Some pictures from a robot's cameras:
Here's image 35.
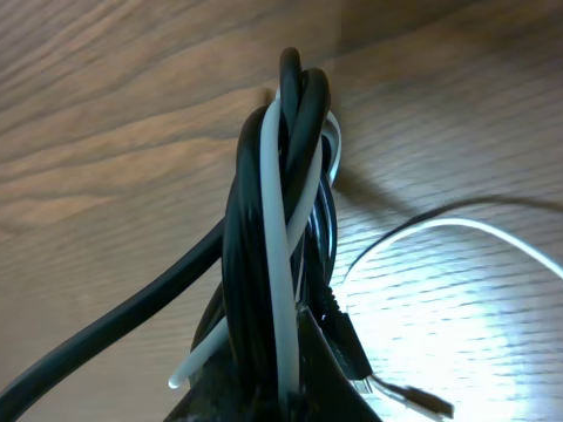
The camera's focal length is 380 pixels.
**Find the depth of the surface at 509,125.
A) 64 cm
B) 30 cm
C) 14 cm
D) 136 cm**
C

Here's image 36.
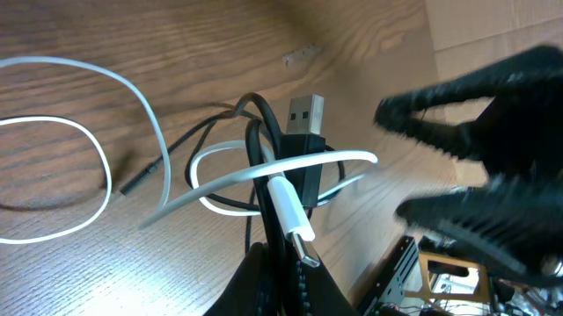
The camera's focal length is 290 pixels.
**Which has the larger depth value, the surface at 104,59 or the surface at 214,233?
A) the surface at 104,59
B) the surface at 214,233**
B

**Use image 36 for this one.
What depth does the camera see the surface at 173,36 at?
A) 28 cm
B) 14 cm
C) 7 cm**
A

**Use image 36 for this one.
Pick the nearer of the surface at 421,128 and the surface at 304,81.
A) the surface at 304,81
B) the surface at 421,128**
B

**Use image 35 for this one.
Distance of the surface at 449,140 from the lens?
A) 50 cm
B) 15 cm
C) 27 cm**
B

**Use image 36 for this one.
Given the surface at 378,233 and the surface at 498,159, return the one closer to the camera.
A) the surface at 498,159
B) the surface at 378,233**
A

